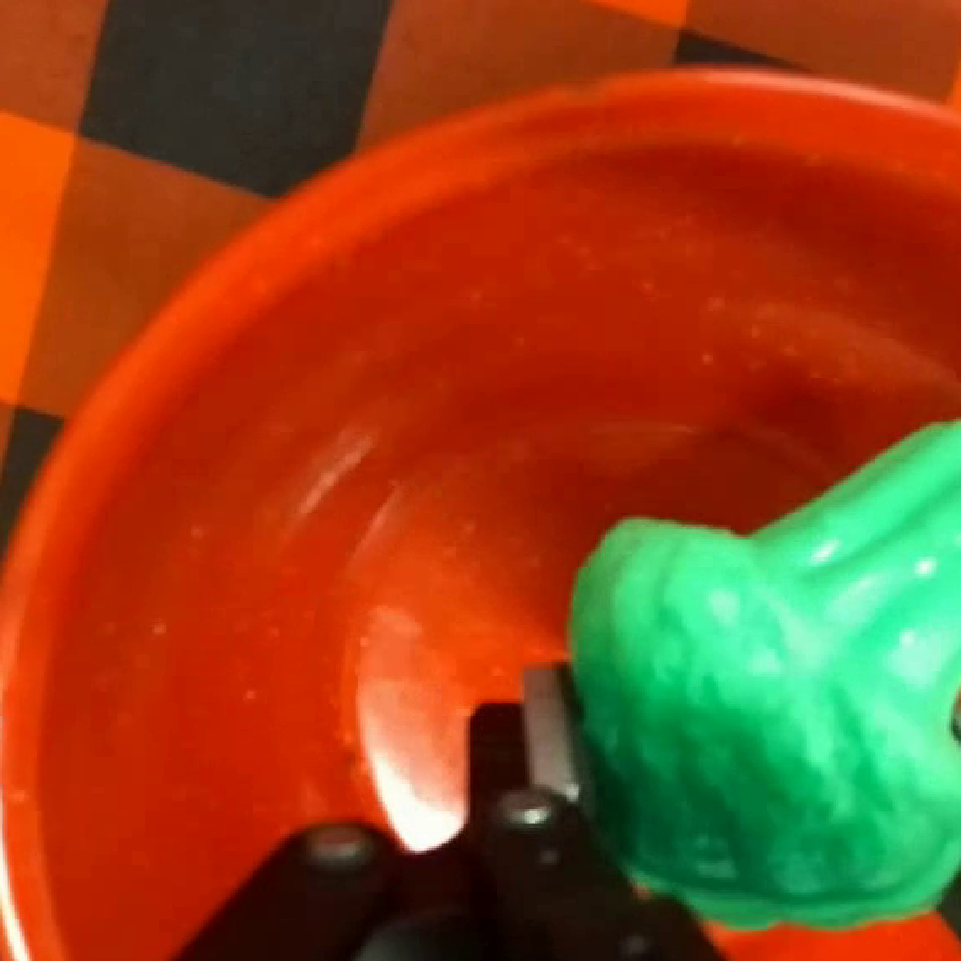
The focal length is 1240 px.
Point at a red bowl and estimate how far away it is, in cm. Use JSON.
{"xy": [651, 289], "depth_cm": 16.1}
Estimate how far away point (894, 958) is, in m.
0.190
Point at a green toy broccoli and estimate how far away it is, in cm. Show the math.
Position in the image: (786, 644)
Opposite edges: (800, 509), (923, 909)
Size in pixels = sqrt((923 - 800)**2 + (909 - 509)**2) = 418 px
Actual size ~ 4.8 cm
Distance = focal length * actual size / size in pixels = 1240 * 4.8 / 418 = 14.2 cm
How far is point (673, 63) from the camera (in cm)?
18.1
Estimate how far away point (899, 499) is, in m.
0.146
